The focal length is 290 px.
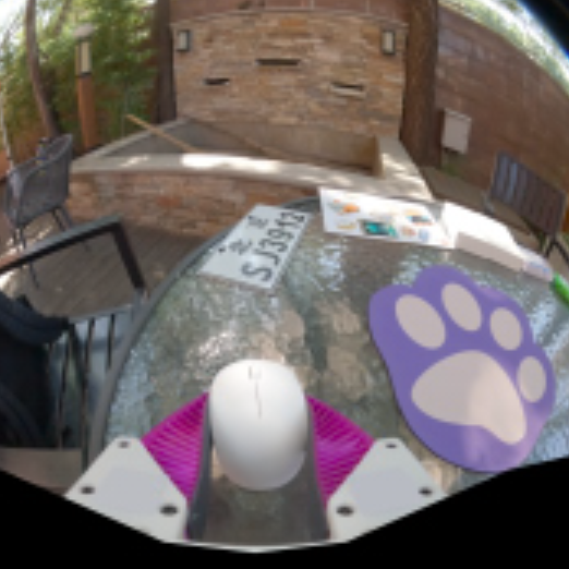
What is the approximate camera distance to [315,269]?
0.32 metres

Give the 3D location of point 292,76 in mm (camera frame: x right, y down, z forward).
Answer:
(148, -2164, 2397)

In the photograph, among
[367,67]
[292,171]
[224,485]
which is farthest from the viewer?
[367,67]

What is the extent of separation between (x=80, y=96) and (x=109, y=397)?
340.1 cm

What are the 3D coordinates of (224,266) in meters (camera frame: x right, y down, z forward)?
(-0.067, -0.020, 0.315)

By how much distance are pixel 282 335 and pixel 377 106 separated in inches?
117.73

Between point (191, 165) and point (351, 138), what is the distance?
1973 mm

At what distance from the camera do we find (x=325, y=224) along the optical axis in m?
0.40

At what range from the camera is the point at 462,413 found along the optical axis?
190mm

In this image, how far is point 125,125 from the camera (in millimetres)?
2486

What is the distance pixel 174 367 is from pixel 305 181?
1200 millimetres

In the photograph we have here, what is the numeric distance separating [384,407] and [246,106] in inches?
130.21

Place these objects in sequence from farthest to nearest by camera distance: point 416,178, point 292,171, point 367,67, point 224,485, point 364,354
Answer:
point 367,67, point 416,178, point 292,171, point 364,354, point 224,485

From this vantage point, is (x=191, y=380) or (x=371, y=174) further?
(x=371, y=174)

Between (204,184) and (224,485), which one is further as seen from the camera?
(204,184)

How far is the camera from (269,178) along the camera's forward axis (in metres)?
1.30

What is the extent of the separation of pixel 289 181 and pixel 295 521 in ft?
4.31

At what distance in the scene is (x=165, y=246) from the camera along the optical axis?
1.60 meters

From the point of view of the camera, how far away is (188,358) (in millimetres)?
224

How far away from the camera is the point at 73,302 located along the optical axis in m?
1.22

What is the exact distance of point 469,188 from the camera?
2308mm

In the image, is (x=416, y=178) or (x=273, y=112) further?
(x=273, y=112)

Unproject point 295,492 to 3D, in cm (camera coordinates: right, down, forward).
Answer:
(1.1, 13.4, 15.0)
